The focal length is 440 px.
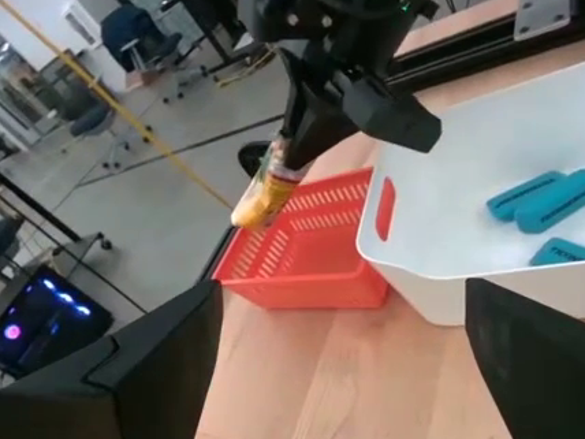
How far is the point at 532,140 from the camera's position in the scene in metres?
0.305

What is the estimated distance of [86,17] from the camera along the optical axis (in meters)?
4.469

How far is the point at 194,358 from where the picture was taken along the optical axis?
88mm

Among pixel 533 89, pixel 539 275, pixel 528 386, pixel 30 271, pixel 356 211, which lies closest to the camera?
pixel 528 386

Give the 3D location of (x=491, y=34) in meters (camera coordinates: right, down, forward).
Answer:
(0.220, -0.204, 0.481)

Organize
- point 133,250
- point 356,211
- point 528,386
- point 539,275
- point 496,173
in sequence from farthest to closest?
point 133,250
point 356,211
point 496,173
point 539,275
point 528,386

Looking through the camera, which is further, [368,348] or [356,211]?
[356,211]

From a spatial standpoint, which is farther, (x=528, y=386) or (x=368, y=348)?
(x=368, y=348)

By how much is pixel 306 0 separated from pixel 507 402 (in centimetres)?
21.8

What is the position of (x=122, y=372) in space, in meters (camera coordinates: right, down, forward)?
(-0.024, 0.022, 0.063)

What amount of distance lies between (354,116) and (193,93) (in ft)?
16.220

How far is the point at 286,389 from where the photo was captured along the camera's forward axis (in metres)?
0.329

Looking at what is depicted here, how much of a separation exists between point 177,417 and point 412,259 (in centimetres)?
27.3

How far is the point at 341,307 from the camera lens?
1.137 ft

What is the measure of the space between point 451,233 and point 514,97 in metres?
0.106

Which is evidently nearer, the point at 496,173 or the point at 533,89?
the point at 533,89

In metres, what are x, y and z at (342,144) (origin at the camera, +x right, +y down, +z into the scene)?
(0.060, -0.091, 0.533)

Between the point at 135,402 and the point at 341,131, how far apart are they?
0.259m

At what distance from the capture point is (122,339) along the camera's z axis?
0.242 feet

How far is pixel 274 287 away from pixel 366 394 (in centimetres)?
10.4

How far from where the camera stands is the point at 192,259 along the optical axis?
2373mm

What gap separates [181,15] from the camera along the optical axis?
14.935 ft

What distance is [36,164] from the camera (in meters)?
4.206
